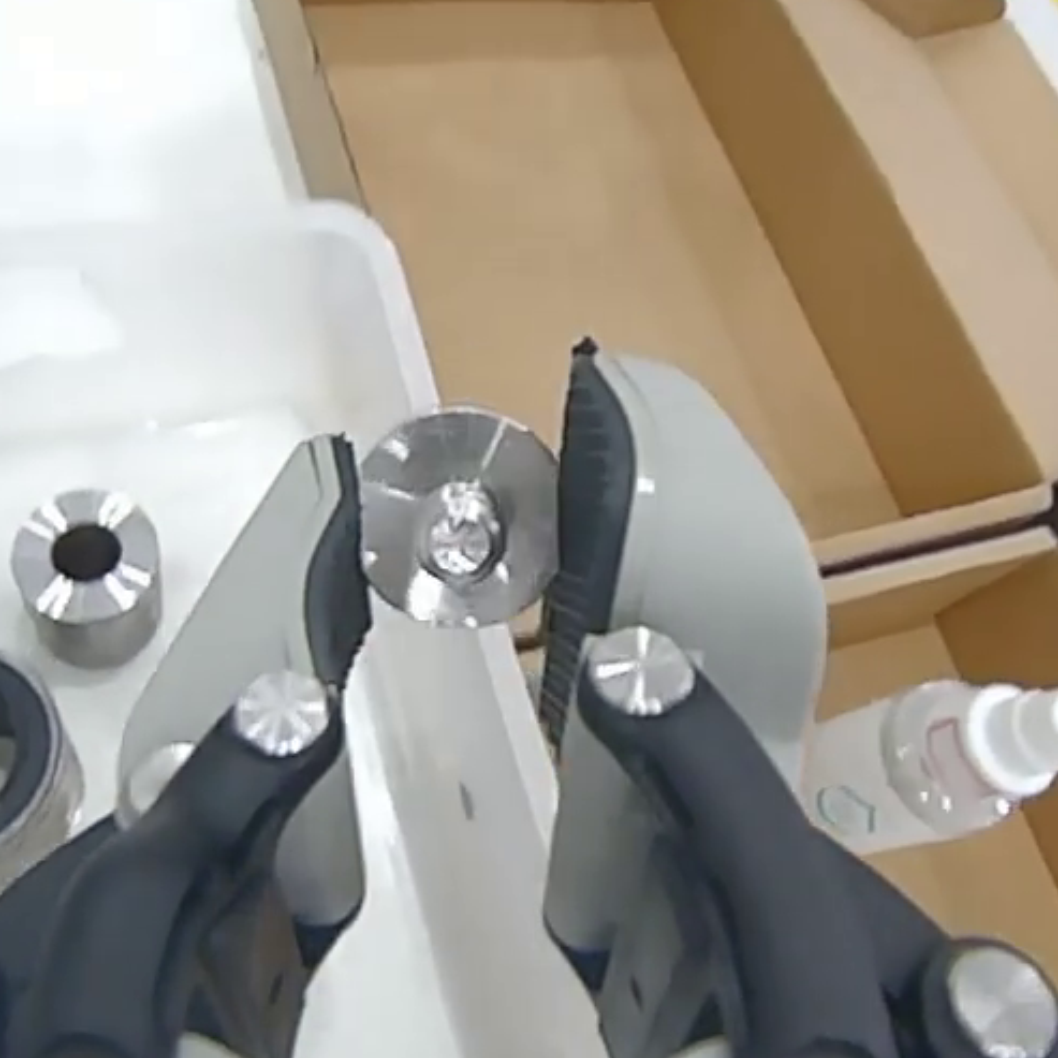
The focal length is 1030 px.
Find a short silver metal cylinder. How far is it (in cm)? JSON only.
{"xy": [80, 556], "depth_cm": 28.1}
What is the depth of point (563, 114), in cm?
46.5
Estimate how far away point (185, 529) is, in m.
0.34
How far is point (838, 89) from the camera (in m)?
0.42
